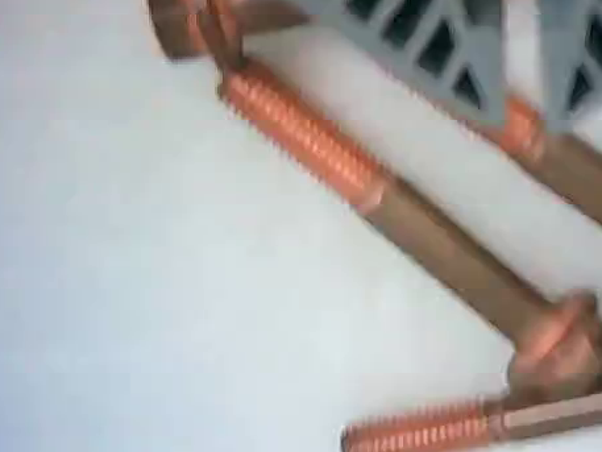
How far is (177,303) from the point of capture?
20.5 centimetres

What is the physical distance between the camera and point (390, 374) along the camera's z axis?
19.6 cm

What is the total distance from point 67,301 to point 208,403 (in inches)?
2.31

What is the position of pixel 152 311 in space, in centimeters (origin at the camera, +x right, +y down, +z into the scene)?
(-5.0, 2.9, 20.3)

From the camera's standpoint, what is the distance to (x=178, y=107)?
238 mm

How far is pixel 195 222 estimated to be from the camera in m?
0.218

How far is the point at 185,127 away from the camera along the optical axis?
0.234 meters

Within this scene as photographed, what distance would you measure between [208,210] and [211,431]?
0.077 m

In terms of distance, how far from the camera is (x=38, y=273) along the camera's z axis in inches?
8.14

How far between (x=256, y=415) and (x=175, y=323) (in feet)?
0.134

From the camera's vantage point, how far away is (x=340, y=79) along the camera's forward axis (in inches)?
9.47

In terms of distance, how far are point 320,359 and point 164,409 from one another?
52 millimetres

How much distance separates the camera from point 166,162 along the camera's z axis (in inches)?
8.97

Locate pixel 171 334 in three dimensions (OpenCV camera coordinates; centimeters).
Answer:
(-4.3, 3.6, 20.0)
